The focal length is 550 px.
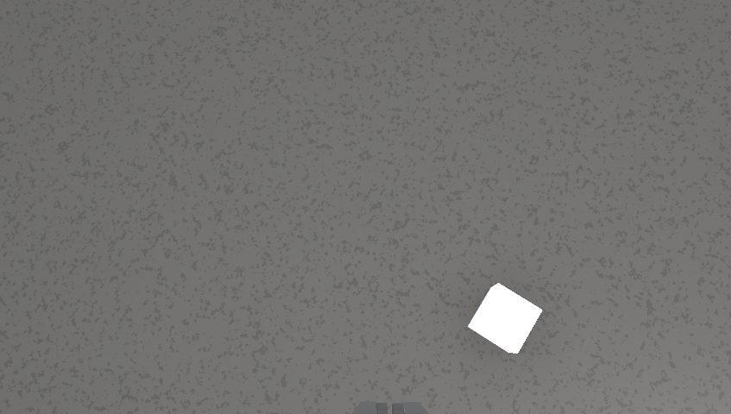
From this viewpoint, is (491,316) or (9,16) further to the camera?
(9,16)

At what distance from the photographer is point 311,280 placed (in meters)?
0.37

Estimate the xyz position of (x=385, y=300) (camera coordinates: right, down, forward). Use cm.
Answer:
(1.3, 6.2, 36.6)

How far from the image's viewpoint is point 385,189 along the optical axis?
1.261 feet

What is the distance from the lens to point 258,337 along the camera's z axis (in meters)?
0.36

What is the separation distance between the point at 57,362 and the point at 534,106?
1.220ft

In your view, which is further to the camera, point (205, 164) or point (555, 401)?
point (205, 164)

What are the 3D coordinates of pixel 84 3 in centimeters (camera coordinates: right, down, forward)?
(-22.2, -16.1, 43.6)

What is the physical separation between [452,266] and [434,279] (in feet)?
0.05

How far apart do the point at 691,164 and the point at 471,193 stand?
0.493ft

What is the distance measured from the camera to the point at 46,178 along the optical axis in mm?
402

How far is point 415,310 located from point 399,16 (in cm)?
21.8

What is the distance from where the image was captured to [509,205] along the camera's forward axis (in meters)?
0.38

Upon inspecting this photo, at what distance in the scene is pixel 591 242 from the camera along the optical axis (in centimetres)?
36.7

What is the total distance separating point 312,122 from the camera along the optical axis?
400mm

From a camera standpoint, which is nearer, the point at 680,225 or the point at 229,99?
the point at 680,225

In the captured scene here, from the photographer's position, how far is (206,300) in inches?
14.70
